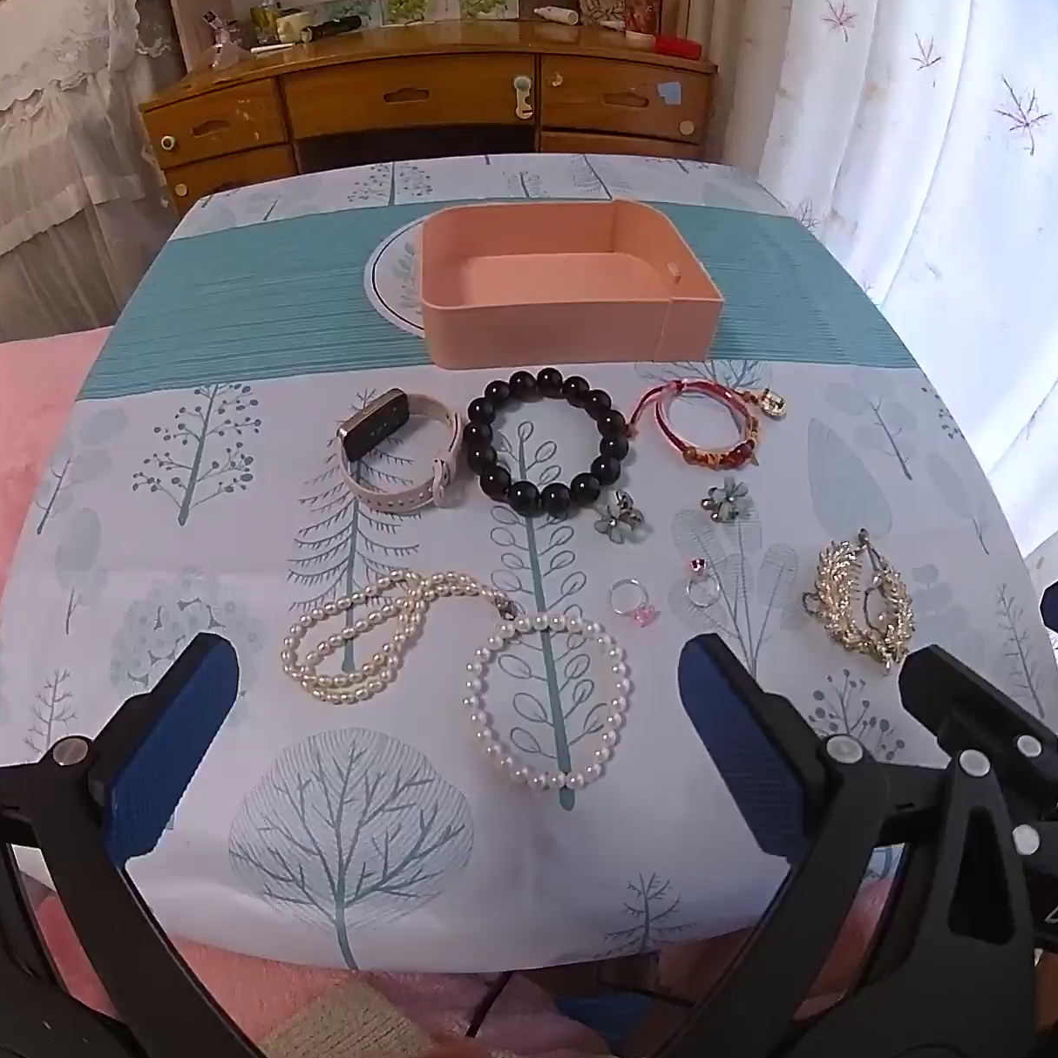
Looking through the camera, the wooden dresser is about 80.4 centimetres away.
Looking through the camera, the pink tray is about 36.7 centimetres away.
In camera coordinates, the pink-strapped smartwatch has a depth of 27.8 centimetres.
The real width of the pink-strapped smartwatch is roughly 6.2 centimetres.
